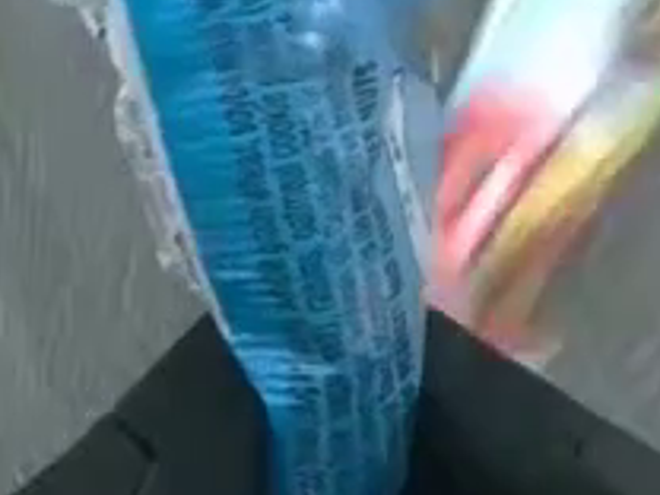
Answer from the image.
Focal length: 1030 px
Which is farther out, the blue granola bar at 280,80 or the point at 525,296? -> point at 525,296
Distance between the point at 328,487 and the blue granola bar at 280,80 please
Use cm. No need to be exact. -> 3
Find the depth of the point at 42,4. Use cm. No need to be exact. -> 21
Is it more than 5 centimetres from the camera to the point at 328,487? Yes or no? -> yes
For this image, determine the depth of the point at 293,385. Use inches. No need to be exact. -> 3
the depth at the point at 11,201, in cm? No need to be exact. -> 22
